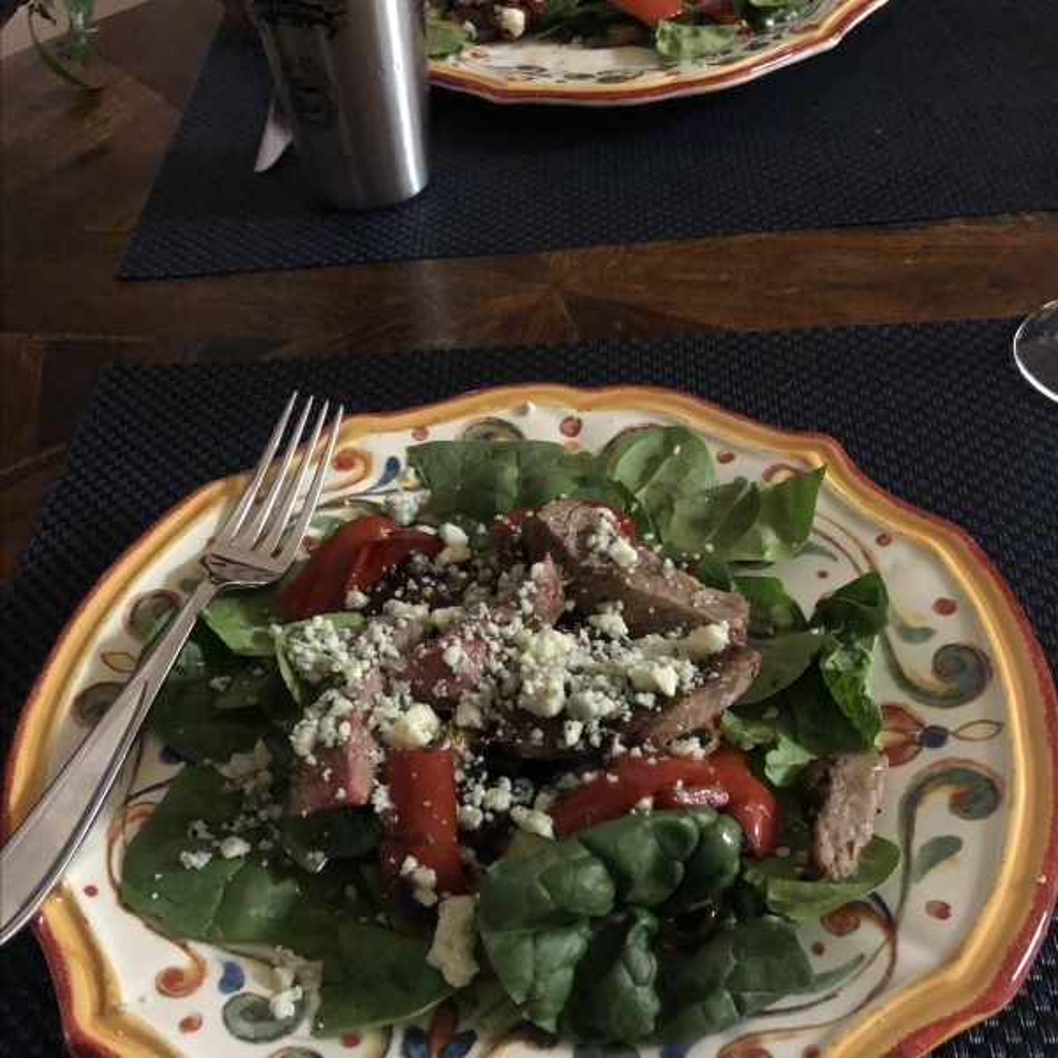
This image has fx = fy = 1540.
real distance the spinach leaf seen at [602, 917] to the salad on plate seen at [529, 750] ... 5 centimeters
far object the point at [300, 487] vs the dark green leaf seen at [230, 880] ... the point at [300, 487]
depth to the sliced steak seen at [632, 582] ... 45 centimeters
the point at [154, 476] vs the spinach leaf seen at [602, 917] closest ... the spinach leaf seen at [602, 917]
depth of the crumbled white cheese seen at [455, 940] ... 40 centimeters
